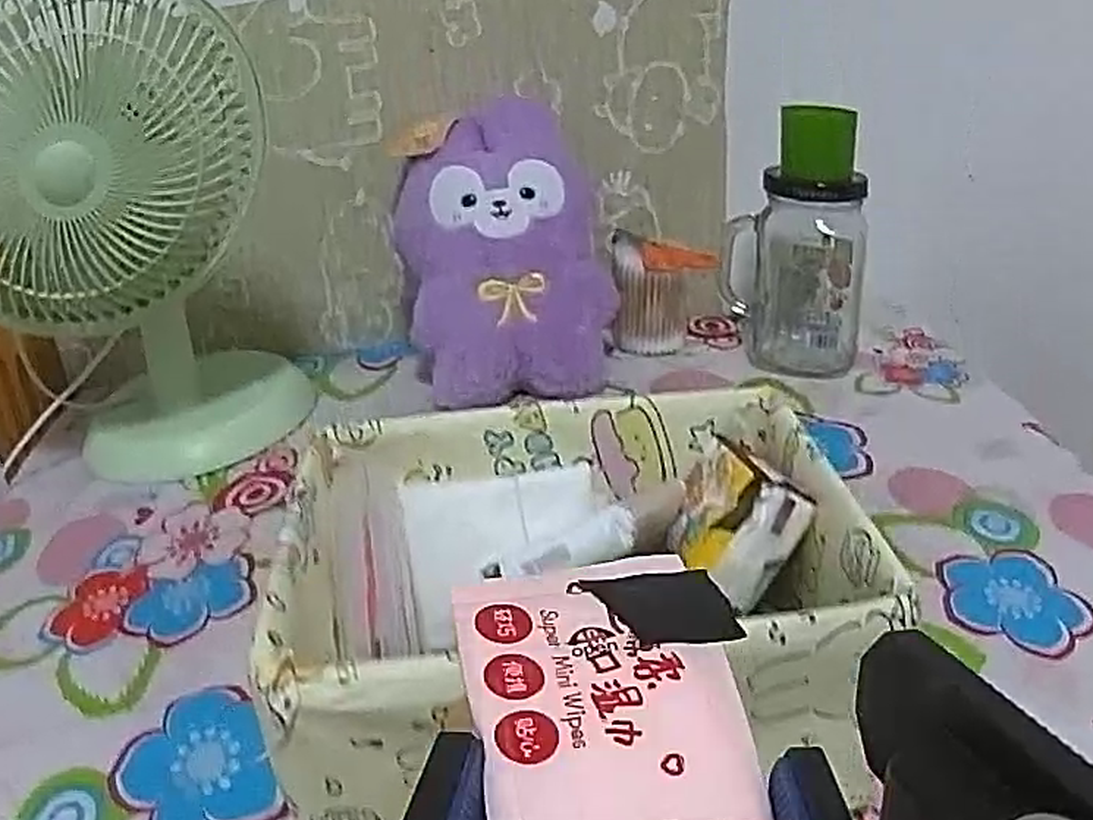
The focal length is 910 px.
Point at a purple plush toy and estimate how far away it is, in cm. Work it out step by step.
Pixel: (502, 269)
Edge pixels: (406, 269), (595, 235)
Span in the image = √((595 - 406)² + (269 - 235)²) = 192 px
True span ≈ 13.1 cm
Distance = focal length × true span / span in the image = 910 × 13.1 / 192 = 62.1 cm
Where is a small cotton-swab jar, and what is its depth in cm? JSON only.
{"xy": [656, 297], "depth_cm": 63.9}
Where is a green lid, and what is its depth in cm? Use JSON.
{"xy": [819, 145], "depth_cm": 54.8}
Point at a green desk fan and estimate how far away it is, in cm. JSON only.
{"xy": [84, 209], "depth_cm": 38.9}
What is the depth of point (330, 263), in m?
0.662
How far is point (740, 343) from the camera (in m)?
0.679
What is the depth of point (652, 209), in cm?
68.9
